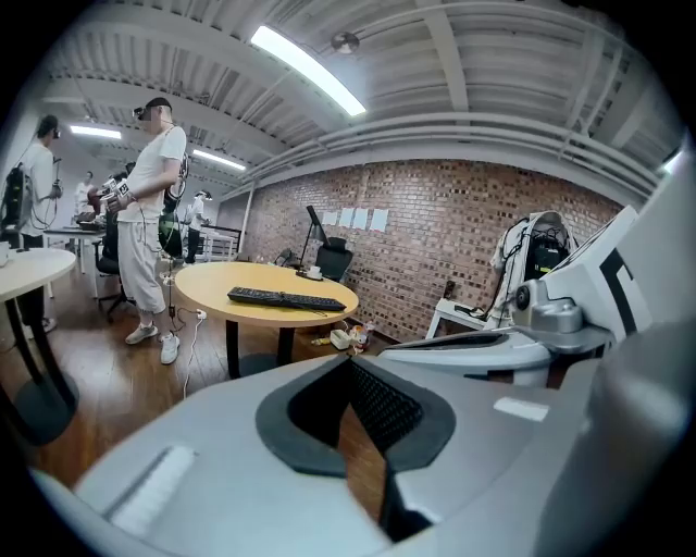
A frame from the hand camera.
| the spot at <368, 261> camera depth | 2.18 m |
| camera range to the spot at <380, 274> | 2.08 m |
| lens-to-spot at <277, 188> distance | 3.69 m |
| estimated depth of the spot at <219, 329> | 1.40 m |
